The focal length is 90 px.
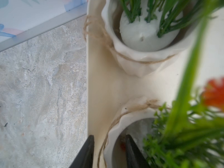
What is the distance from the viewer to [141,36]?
94 millimetres

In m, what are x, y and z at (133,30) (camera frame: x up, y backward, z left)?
(0.050, -0.095, -0.021)

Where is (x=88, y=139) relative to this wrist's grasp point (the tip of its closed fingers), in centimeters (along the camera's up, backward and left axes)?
(0.5, 1.1, 1.9)

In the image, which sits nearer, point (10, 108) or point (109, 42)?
point (109, 42)

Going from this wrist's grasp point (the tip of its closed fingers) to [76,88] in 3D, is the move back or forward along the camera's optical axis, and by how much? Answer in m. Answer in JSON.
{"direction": "forward", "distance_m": 0.090}

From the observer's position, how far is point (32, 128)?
0.20 m

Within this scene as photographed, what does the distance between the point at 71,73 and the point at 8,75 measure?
174mm

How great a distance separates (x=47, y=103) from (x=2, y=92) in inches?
5.45

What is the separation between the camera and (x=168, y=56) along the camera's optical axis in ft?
0.26

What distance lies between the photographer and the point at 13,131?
216 millimetres

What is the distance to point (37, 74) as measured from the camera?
0.21 meters

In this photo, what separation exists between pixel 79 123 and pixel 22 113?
0.15 metres

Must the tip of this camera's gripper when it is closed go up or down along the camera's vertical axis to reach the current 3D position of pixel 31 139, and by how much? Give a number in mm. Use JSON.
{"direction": "down", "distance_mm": 64}

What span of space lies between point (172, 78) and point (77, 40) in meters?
0.18

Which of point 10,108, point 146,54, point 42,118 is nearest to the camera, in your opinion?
point 146,54

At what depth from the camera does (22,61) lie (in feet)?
0.71

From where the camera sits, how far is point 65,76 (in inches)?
7.52

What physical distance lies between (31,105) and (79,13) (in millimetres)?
216

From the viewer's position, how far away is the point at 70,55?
0.625 feet

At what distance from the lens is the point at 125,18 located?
3.84 inches

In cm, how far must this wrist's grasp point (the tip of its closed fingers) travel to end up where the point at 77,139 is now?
11.9

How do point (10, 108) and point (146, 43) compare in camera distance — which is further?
point (10, 108)

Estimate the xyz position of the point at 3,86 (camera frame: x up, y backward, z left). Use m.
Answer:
(-0.007, -0.226, 0.270)

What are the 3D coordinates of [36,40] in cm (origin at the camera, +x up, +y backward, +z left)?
(9.1, -21.0, 17.1)

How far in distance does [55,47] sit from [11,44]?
5.56 inches

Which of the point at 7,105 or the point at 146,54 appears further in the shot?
the point at 7,105

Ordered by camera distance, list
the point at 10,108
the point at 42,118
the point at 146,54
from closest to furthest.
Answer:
the point at 146,54, the point at 42,118, the point at 10,108
